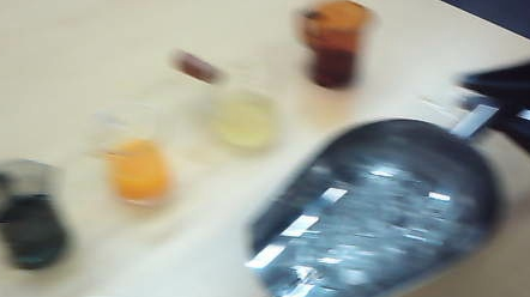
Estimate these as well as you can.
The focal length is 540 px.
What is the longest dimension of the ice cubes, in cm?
13
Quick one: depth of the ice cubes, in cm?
34
